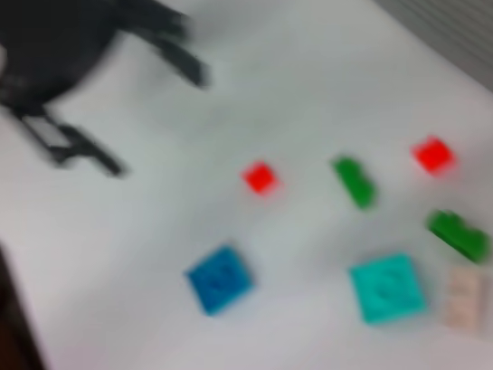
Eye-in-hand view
If a pan meant to centre the dark red block at (434, 156) went the right way but far too far, which edge of the view would the dark red block at (434, 156) drift toward, right or left?
left
In a horizontally flipped print of this photo, which half, right or left, should you tell a friend to check for the dark red block at (434, 156)?
left
Which half of the picture would contain the green block at (469, 240), right or left, after a flip that keeps the top and bottom edges where they are?
left
Sweeping a ruler's edge bottom-to-top across the picture, which object does it meet first, the dark red block at (434, 156) or the green block at (469, 240)?
the green block
